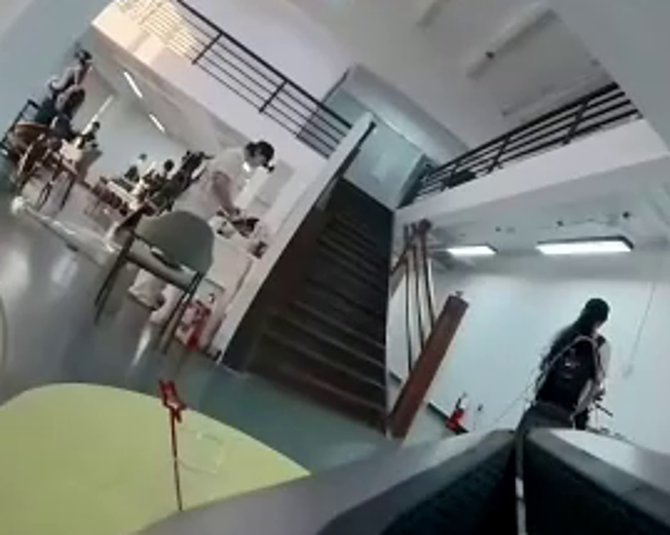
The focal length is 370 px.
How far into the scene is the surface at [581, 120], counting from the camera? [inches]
Approx. 109.3 inches.
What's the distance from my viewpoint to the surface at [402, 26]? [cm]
Approx. 659.2 centimeters.
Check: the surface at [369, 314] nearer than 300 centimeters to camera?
No.
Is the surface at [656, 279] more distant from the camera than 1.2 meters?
Yes.
